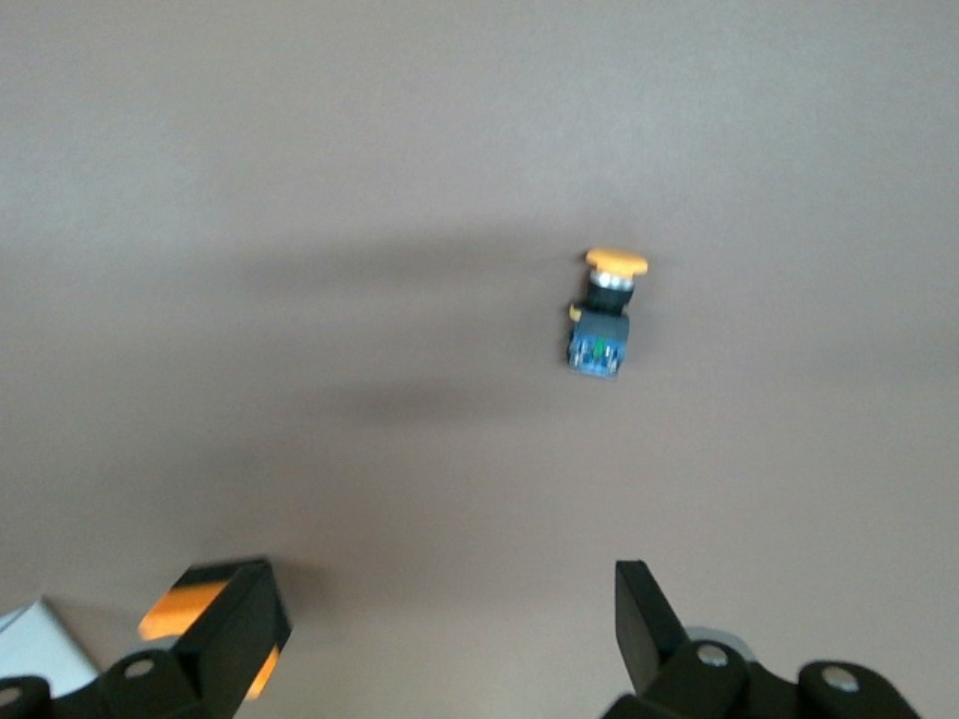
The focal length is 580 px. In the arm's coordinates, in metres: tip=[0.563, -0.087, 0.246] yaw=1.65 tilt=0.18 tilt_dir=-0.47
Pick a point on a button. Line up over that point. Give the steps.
Button: at (604, 313)
Spot straight below the gripper: (498, 350)
Offset right in the picture ≈ 0.071 m
Offset up in the picture ≈ 0.030 m
Picture right, in the arm's axes = (cos(yaw), sin(yaw)) = (cos(1.65), sin(1.65)) = (-0.079, 0.997)
Picture up, in the arm's axes = (-sin(yaw), cos(yaw)) = (-0.997, -0.079)
Move = offset right * picture right + offset up * picture up = 0.071 * (-0.079, 0.997) + 0.030 * (-0.997, -0.079) = (-0.036, 0.068) m
New position = tip + move = (0.563, -0.087) + (-0.036, 0.068) = (0.527, -0.019) m
Distance to move = sqrt((-0.036)^2 + 0.068^2) = 0.077 m
Lined up before the move (within 0.02 m)? 0.077 >= 0.02, so no
